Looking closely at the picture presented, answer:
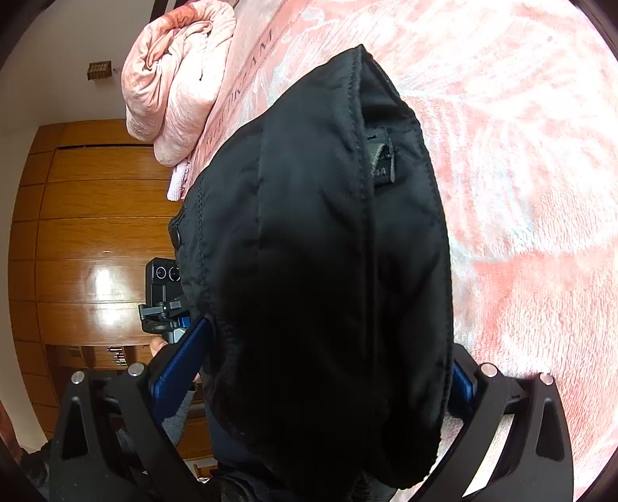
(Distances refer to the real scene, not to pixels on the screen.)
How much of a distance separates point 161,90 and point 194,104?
0.155 m

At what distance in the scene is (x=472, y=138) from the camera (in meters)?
0.080

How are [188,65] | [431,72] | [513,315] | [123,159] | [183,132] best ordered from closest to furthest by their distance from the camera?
[513,315]
[431,72]
[188,65]
[183,132]
[123,159]

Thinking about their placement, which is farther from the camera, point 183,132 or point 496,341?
point 183,132

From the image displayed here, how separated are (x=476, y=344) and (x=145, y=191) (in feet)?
8.609

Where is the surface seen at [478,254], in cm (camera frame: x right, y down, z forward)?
(7.0, 0.1, 8.3)

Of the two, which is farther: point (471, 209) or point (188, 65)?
point (188, 65)

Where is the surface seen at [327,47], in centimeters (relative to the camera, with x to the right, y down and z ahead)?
(1.6, -17.9, 15.8)

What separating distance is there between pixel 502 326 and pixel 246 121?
1.266 feet

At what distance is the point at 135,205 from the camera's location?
1.894 m

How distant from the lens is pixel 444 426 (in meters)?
0.081

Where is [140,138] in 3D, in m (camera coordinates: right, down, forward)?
(-0.832, -0.551, 0.883)

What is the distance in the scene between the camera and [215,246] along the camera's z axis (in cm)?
10.4

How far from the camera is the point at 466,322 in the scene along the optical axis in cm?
8.6

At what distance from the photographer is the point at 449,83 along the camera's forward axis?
8.3cm

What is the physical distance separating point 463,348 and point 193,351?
0.113m

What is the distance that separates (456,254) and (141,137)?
49.10 inches

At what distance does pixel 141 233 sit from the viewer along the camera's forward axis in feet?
6.243

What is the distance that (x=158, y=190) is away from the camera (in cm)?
205.3

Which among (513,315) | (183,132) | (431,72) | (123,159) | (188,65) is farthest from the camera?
(123,159)

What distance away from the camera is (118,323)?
1.678m

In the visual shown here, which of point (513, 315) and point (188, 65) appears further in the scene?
point (188, 65)

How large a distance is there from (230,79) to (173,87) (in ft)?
0.914
